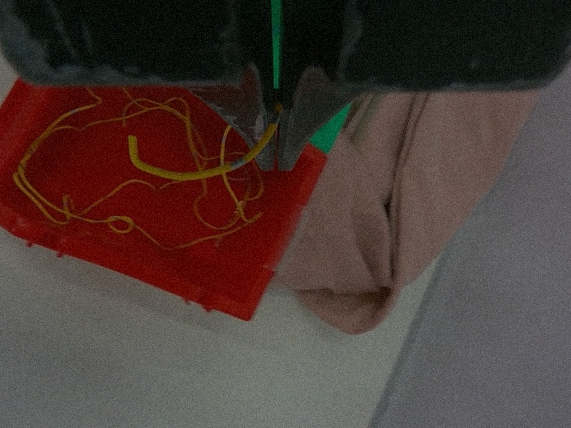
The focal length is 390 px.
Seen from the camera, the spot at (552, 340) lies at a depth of 343 mm.
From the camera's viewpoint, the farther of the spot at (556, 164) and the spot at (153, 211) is the spot at (556, 164).
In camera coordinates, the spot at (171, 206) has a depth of 283 mm.
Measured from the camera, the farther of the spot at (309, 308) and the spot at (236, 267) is the spot at (309, 308).
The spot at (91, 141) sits 252 mm from the camera.
